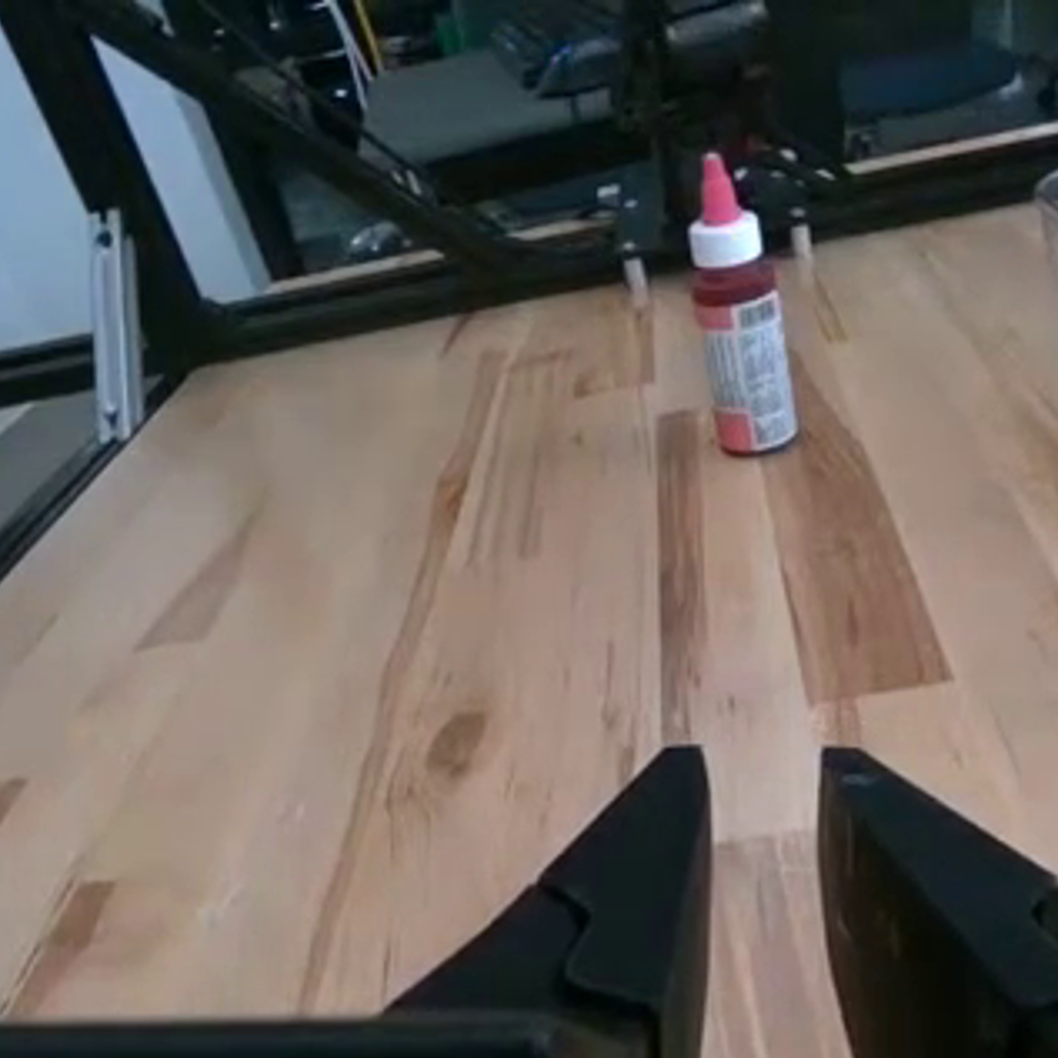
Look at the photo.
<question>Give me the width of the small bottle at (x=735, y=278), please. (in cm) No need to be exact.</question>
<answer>3</answer>
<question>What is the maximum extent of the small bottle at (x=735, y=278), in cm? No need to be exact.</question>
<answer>12</answer>
